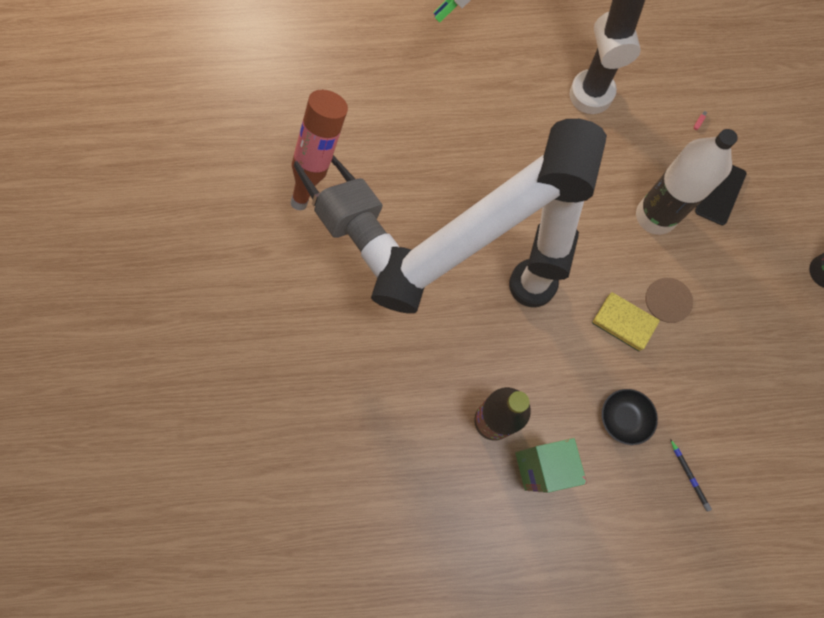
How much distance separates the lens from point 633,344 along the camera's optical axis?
4.009 feet

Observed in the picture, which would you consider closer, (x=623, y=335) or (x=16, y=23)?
(x=623, y=335)

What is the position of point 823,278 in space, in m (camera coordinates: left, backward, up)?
(-0.827, -1.249, 0.061)

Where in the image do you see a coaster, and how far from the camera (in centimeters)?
(669, 299), 126.2 centimeters

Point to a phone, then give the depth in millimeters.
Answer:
(722,197), 1318 millimeters

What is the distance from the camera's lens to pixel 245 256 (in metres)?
1.294

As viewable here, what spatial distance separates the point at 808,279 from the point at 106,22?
5.416 feet

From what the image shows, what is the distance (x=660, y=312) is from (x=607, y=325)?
4.85 inches

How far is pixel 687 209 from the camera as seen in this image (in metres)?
1.183

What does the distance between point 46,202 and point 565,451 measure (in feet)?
3.838

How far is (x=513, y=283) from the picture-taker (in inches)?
48.80

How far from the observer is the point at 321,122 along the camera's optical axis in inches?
36.01

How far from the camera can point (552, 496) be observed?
1.164m

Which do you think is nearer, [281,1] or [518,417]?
[518,417]

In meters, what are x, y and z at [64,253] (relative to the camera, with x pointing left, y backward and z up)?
(0.724, -1.296, 0.115)

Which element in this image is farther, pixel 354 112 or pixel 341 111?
pixel 354 112

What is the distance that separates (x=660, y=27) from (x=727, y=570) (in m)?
1.170

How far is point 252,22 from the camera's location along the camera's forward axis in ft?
4.752

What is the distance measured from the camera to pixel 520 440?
1192 mm
